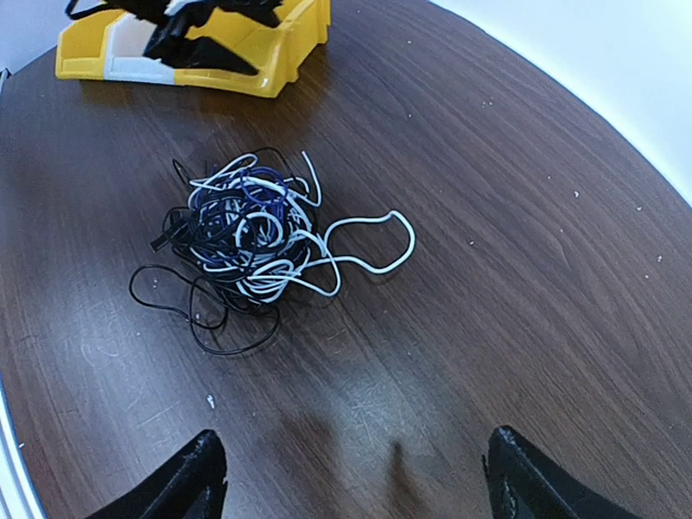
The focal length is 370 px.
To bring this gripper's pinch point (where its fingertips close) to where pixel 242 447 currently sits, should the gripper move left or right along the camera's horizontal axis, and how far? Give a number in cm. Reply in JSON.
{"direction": "left", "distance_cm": 7.0}

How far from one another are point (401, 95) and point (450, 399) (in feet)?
0.968

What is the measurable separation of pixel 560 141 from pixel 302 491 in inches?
15.77

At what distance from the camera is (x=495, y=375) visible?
22.9 centimetres

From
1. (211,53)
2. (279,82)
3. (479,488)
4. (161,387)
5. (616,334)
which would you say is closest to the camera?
(479,488)

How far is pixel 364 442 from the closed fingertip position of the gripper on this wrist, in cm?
13.2

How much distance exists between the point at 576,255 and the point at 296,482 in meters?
0.278

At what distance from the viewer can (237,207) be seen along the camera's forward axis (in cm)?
22.9

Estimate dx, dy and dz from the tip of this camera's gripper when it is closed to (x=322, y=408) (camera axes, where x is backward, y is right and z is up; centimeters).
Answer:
(-12.7, -2.0, -4.1)

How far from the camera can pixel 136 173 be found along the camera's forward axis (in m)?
0.304

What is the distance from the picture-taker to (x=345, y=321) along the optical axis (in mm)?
246

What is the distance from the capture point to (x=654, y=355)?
0.763ft

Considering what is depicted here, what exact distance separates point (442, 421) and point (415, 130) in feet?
0.838

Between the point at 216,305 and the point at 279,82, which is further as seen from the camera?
the point at 279,82

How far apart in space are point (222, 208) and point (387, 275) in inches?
4.87

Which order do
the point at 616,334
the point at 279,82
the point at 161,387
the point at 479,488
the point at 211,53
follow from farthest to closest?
1. the point at 279,82
2. the point at 211,53
3. the point at 616,334
4. the point at 161,387
5. the point at 479,488

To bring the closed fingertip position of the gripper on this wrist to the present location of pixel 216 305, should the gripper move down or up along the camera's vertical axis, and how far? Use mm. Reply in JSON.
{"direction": "up", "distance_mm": 20}

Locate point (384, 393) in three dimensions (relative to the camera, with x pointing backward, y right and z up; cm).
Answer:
(-22.4, 2.1, -8.7)

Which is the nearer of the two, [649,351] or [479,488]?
[479,488]

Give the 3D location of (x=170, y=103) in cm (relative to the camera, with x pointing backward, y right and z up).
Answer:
(-35.2, -20.2, 17.2)

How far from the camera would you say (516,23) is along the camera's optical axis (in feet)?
1.384

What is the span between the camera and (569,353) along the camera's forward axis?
23.6cm

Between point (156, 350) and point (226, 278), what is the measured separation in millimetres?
81

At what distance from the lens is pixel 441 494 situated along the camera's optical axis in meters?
0.193

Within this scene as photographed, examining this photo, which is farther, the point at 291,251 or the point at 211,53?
the point at 211,53

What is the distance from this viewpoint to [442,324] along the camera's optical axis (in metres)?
0.246

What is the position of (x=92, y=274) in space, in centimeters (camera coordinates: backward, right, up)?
(-25.5, -21.7, -1.4)
